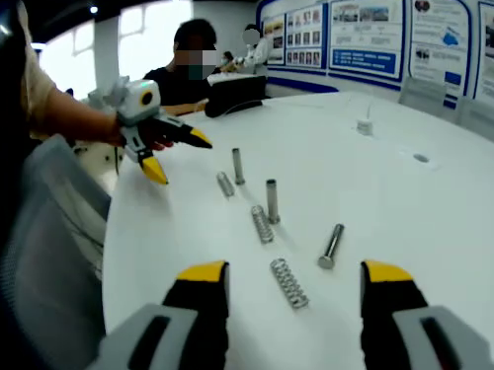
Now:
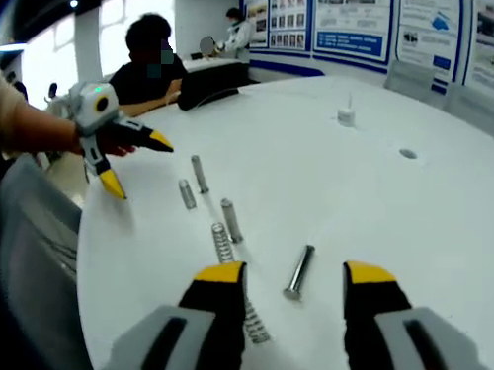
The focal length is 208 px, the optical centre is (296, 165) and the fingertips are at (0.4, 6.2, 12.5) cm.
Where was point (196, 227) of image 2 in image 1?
[234, 212]
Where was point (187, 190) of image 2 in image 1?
[225, 181]
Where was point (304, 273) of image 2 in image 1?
[337, 246]
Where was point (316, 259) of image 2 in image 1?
[345, 237]
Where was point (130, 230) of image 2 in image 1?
[167, 214]
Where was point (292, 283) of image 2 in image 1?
[329, 252]
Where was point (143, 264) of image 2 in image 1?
[180, 243]
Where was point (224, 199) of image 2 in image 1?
[270, 180]
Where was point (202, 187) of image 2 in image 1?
[238, 179]
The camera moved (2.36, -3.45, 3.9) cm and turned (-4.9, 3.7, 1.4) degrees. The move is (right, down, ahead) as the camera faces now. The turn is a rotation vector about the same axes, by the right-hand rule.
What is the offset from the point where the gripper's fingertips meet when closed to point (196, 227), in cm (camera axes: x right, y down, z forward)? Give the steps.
In image 1: (234, 212)
Lens distortion: too large to triangulate
Depth by eye ≈ 22.2 cm
Right of the camera ≈ -12.0 cm
Down from the camera ≈ 7.4 cm
Offset = (right, down, depth) - fingertips = (-12.0, 7.4, 22.2) - (0.4, 6.2, 12.5) = (-12.4, 1.2, 9.7) cm
Between the fingers? no
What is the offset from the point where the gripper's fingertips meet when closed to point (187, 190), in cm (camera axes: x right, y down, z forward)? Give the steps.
In image 1: (225, 181)
Lens distortion: too large to triangulate
Depth by eye ≈ 26.3 cm
Right of the camera ≈ -15.3 cm
Down from the camera ≈ 3.5 cm
Offset = (right, down, depth) - fingertips = (-15.3, 3.5, 26.3) - (0.4, 6.2, 12.5) = (-15.7, -2.7, 13.8) cm
Between the fingers? no
